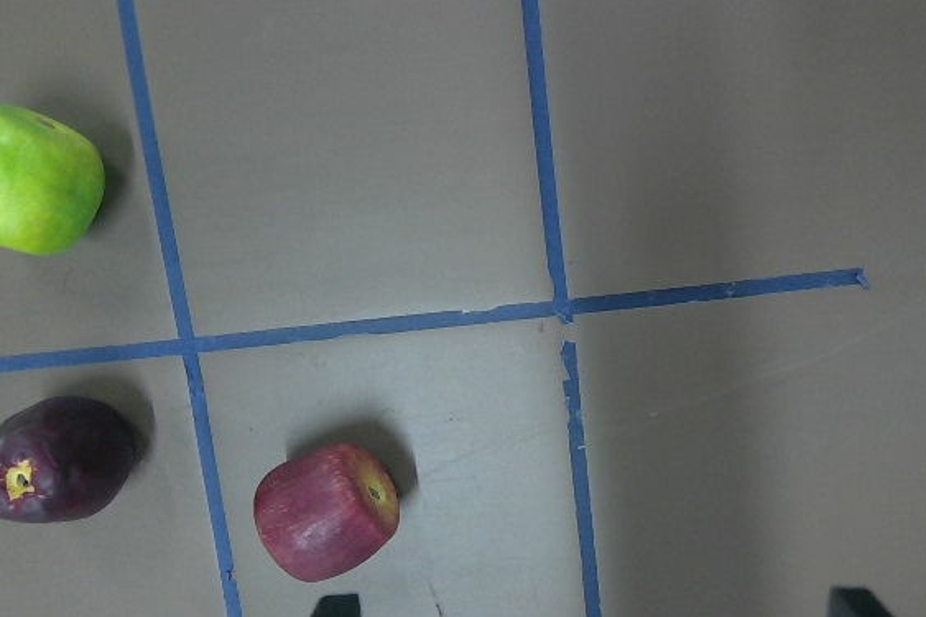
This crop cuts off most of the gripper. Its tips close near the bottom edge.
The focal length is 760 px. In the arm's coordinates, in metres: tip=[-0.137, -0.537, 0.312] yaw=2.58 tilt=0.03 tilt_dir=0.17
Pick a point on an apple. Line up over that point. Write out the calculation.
Apple: pixel (53, 175)
Going straight down, the gripper lands at: (564, 357)
Offset right in the image ≈ -0.277 m
Offset up in the image ≈ 0.117 m
Image right, in the arm's axes = (cos(yaw), sin(yaw)) = (cos(2.58), sin(2.58)) = (-0.846, 0.533)
Image up, in the arm's axes = (-sin(yaw), cos(yaw)) = (-0.533, -0.846)
Move = offset right × image right + offset up × image up = -0.277 × (-0.846, 0.533) + 0.117 × (-0.533, -0.846) = (0.172, -0.247) m
Goal = tip + move = (-0.137, -0.537) + (0.172, -0.247) = (0.035, -0.784) m
Distance to move = √(0.172² + (-0.247)²) = 0.301 m
Lined up already (within 0.02 m)? 0.301 ≥ 0.02, so no
